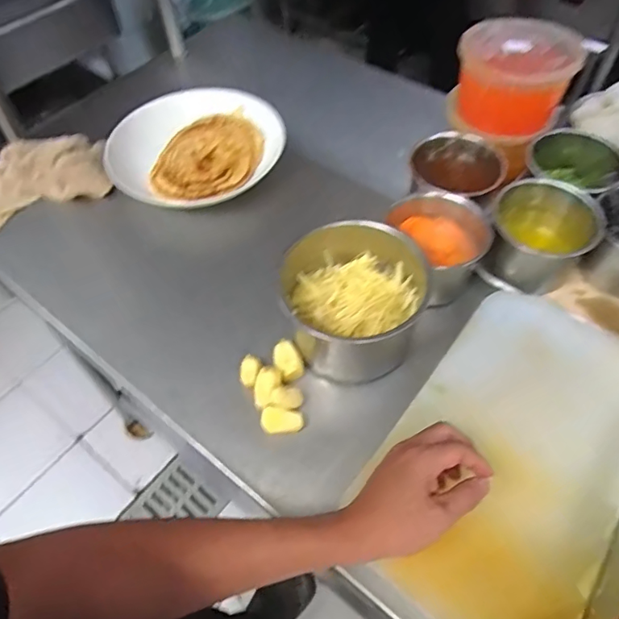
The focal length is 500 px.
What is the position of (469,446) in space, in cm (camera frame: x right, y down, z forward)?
(14.0, 12.1, 44.1)

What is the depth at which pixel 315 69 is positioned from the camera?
0.860 metres

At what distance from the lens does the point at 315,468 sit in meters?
0.524

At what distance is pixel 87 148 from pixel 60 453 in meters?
1.008

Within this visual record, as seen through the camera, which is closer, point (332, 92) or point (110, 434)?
point (332, 92)

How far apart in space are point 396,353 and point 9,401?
4.537 feet

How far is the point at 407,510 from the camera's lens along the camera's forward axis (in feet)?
1.291

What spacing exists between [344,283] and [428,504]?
0.254 meters

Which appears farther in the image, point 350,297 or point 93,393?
point 93,393

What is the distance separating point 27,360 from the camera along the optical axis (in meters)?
1.550

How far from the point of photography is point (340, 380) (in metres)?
0.548

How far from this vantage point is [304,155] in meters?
0.727

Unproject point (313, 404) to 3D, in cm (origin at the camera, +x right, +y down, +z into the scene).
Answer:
(0.4, 10.3, 54.7)

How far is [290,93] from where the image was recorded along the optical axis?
0.832 meters

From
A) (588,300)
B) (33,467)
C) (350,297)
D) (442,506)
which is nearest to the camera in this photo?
(442,506)

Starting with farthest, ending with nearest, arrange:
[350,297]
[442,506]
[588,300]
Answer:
[588,300], [350,297], [442,506]

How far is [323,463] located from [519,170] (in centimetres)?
45.9

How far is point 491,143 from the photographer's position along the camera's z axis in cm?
64.5

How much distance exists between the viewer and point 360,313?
20.82 inches

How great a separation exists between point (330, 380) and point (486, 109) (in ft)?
1.361

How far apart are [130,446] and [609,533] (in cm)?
126.1

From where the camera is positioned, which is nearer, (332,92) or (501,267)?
(501,267)

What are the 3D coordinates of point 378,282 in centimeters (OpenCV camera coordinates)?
(7.7, -3.0, 56.3)
